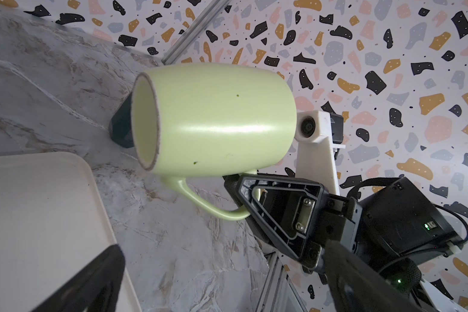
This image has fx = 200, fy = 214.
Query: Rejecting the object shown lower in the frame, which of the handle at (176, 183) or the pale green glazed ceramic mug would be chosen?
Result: the pale green glazed ceramic mug
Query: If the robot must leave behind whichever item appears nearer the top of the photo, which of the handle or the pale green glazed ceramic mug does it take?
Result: the handle
